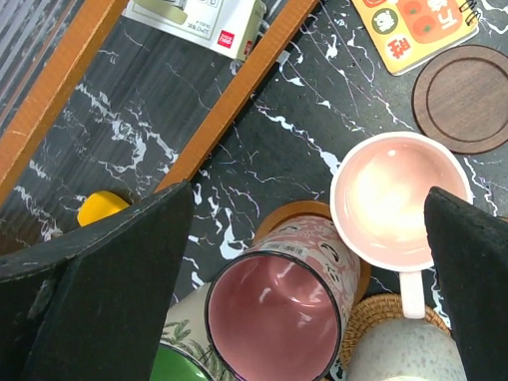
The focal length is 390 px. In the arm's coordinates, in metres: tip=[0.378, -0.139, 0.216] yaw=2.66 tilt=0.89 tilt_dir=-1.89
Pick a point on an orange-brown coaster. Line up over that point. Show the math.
Orange-brown coaster: pixel (308, 206)
Where the gripper would land: (341, 174)
Offset right in the image ~ -0.040 m
Offset up in the image ~ -0.036 m
Image right, in the arm's axes = (cos(yaw), sin(yaw)) = (cos(2.66), sin(2.66)) = (-0.886, 0.463)
Image up, in the arm's axes = (-sin(yaw), cos(yaw)) = (-0.463, -0.886)
Move = offset right * image right + offset up * image up = -0.040 * (-0.886, 0.463) + (-0.036) * (-0.463, -0.886) = (0.052, 0.013) m
Target = tip + move = (0.378, -0.139) + (0.052, 0.013) = (0.430, -0.126) m
Length of the move = sqrt(0.052**2 + 0.013**2) = 0.054 m
Lined up already (within 0.02 m)? 0.054 >= 0.02, so no
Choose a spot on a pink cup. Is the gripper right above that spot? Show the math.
Pink cup: pixel (279, 303)
Where the gripper would land: (341, 174)
Offset right in the image ~ -0.057 m
Offset up in the image ~ -0.110 m
Image right, in the arm's axes = (cos(yaw), sin(yaw)) = (cos(2.66), sin(2.66)) = (-0.886, 0.463)
Image up, in the arm's axes = (-sin(yaw), cos(yaw)) = (-0.463, -0.886)
Move = offset right * image right + offset up * image up = -0.057 * (-0.886, 0.463) + (-0.110) * (-0.463, -0.886) = (0.101, 0.071) m
Target = tip + move = (0.378, -0.139) + (0.101, 0.071) = (0.479, -0.068) m
Length of the move = sqrt(0.101**2 + 0.071**2) = 0.123 m
Lined up (within 0.02 m)? 0.123 >= 0.02, so no
